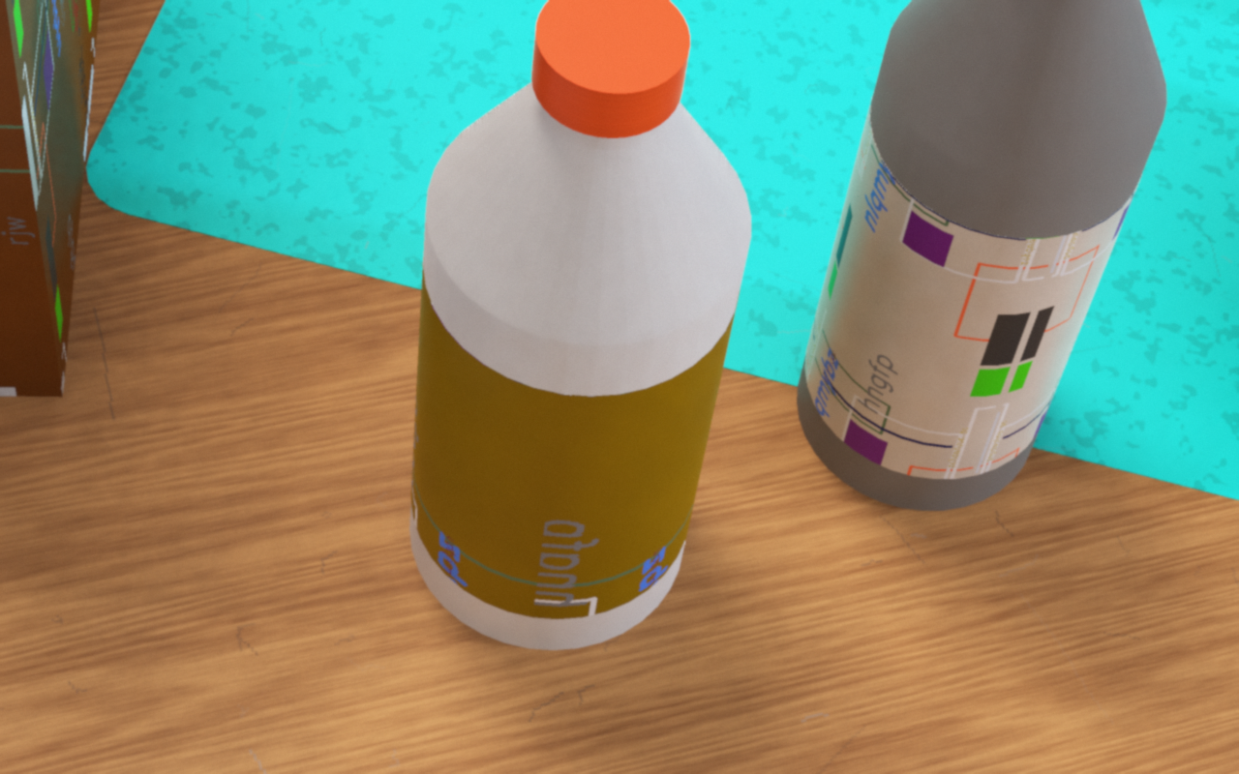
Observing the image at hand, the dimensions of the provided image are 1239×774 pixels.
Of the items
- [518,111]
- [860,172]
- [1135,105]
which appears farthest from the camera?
[860,172]

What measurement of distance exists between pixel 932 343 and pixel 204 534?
0.603 feet

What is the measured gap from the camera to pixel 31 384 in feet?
2.119

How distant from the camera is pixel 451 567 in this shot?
0.610 metres

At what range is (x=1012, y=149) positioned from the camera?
547 mm

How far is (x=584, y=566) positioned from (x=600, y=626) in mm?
31

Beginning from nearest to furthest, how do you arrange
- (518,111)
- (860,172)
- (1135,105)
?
(518,111) → (1135,105) → (860,172)

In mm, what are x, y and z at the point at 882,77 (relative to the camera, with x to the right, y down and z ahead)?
(58, -68, 569)

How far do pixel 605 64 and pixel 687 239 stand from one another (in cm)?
4.6

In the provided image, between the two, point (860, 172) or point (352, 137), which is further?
point (352, 137)

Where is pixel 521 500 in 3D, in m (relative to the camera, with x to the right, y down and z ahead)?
(-0.022, 0.025, 0.571)

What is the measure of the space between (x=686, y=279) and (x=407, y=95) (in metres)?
0.219

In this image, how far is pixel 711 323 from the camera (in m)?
0.536

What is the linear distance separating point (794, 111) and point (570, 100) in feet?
0.807

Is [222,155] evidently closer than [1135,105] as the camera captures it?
No

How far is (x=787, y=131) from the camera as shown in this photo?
726 millimetres

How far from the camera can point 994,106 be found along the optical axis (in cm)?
54.4

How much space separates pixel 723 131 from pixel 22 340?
20.8cm

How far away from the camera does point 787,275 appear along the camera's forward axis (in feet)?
2.283

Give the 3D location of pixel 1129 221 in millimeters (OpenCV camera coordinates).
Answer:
(142, -46, 718)

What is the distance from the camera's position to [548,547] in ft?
1.917

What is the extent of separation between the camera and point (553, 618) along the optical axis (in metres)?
0.610

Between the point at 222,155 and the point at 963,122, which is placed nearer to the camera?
the point at 963,122
